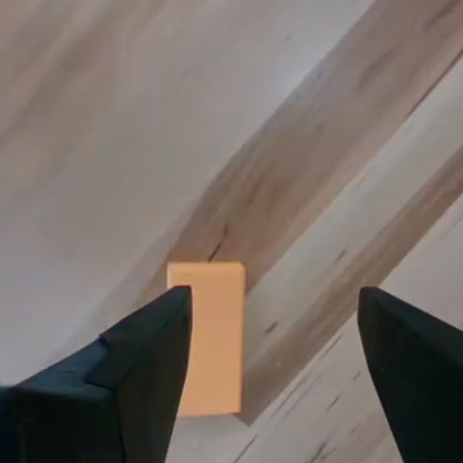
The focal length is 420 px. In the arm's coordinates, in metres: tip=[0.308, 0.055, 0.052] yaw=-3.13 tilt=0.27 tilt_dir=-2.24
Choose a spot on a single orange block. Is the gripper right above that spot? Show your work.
Single orange block: pixel (207, 337)
Spot straight below the gripper: (242, 259)
Gap right in the image ≈ -0.015 m
Gap up in the image ≈ -0.028 m
Image right, in the arm's axes = (cos(yaw), sin(yaw)) = (cos(-3.13), sin(-3.13)) = (-1.000, -0.012)
Image up, in the arm's axes = (-sin(yaw), cos(yaw)) = (0.012, -1.000)
Move = gap right * image right + gap up * image up = -0.015 * (-1.000, -0.012) + (-0.028) * (0.012, -1.000) = (0.015, 0.028) m
Goal = tip + move = (0.308, 0.055) + (0.015, 0.028) = (0.323, 0.083) m
Distance to move = sqrt(0.015^2 + 0.028^2) = 0.032 m
Lined up (within 0.02 m)? 0.032 >= 0.02, so no
